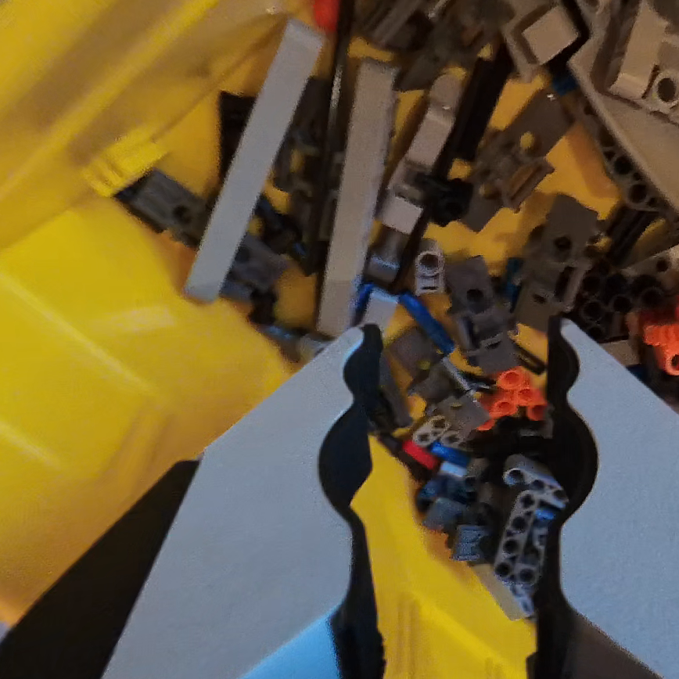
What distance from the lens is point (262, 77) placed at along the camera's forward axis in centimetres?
15.9

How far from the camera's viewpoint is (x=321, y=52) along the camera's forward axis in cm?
15.4

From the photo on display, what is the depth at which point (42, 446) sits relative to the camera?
127 mm

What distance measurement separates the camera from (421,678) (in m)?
0.167

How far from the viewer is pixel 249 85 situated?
0.160 meters

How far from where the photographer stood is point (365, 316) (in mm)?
180
